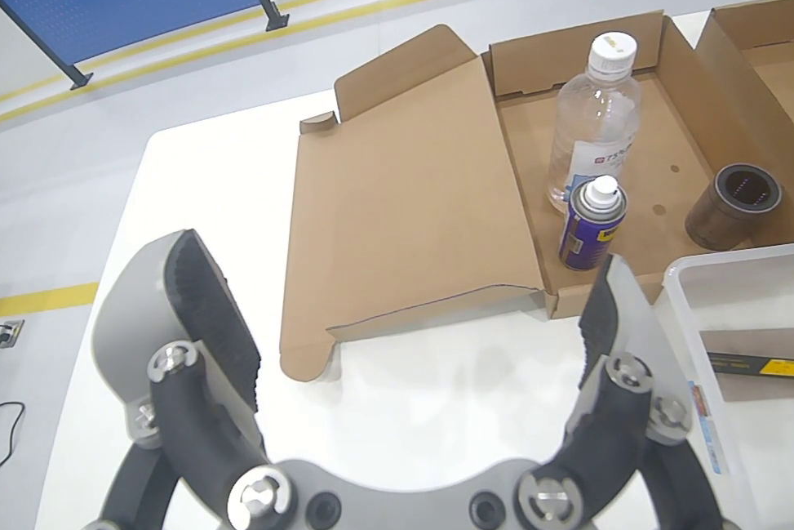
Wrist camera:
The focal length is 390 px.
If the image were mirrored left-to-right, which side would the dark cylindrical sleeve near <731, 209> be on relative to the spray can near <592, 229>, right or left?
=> left
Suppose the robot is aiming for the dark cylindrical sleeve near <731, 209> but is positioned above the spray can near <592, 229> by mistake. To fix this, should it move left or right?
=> right
